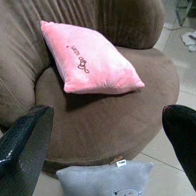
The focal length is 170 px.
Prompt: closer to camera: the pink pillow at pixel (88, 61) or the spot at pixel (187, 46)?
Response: pink pillow at pixel (88, 61)

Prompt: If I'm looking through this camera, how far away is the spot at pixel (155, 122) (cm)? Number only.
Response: 55.0

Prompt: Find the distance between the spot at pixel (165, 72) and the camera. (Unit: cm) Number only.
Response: 68.1

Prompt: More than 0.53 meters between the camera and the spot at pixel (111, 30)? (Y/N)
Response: Y

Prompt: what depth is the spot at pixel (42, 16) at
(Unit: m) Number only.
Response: 0.630

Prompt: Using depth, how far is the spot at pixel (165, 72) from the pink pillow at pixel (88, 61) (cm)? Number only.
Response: 37.0

